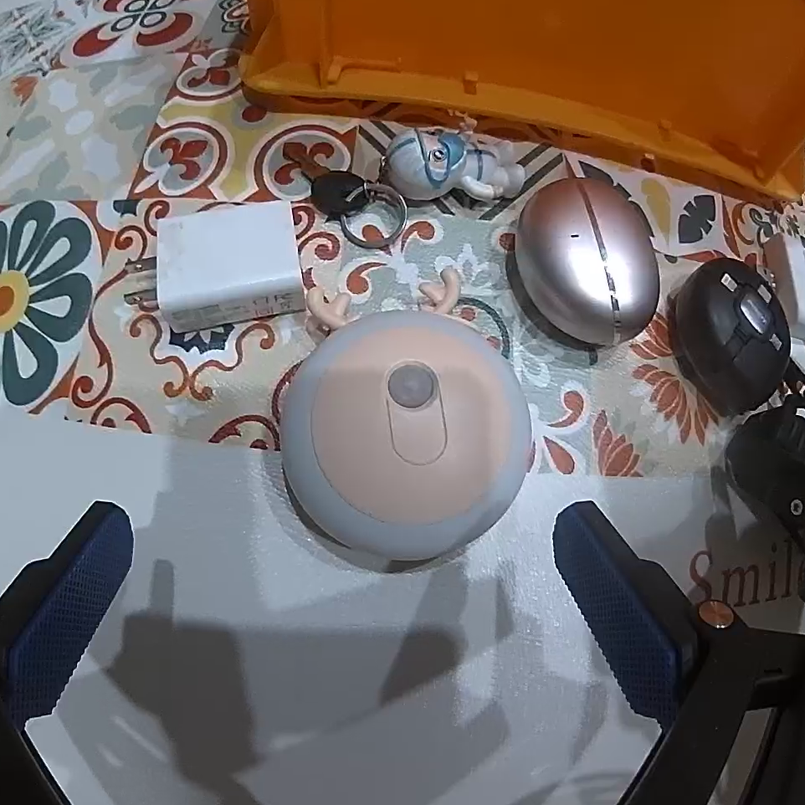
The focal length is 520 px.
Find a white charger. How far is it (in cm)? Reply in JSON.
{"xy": [225, 265], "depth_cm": 15.6}
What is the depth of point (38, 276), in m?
0.183
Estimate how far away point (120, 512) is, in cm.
10.2
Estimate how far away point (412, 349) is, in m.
0.136
